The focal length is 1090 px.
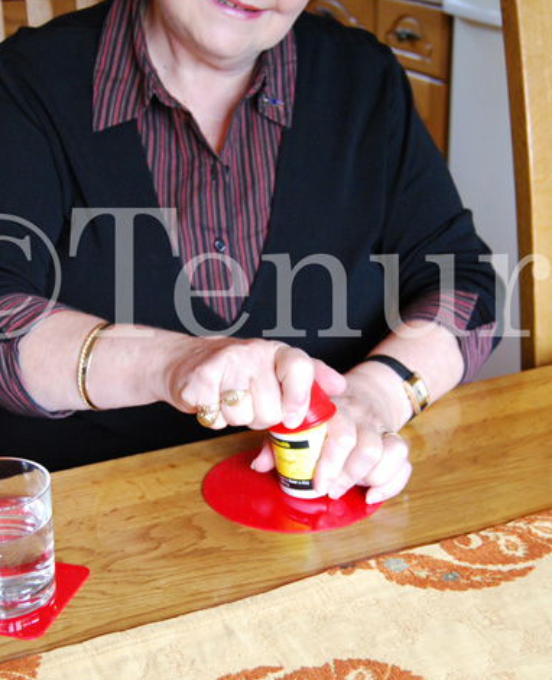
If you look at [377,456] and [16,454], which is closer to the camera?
[377,456]

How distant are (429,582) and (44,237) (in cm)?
55

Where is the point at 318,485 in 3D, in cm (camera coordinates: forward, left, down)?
(83, -3, 11)

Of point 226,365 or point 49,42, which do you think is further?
point 49,42

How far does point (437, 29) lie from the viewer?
255 cm

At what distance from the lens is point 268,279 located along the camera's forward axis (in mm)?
1163

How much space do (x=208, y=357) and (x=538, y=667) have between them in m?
0.32

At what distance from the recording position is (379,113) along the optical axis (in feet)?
3.98

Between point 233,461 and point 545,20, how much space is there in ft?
1.85

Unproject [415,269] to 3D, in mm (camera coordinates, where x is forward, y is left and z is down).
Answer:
(1206, -155, -79)

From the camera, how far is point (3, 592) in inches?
28.1

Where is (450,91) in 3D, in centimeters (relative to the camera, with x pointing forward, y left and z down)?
(255, -41, -59)

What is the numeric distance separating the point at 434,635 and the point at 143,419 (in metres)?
0.53

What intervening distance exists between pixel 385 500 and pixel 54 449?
1.53 feet

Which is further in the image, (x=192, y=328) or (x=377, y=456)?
(x=192, y=328)

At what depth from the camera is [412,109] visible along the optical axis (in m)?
1.23

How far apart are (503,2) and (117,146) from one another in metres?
0.43

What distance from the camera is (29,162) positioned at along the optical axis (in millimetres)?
1081

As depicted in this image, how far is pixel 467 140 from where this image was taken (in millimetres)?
2489

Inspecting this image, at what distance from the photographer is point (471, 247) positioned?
1207 millimetres

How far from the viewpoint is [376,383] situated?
98cm
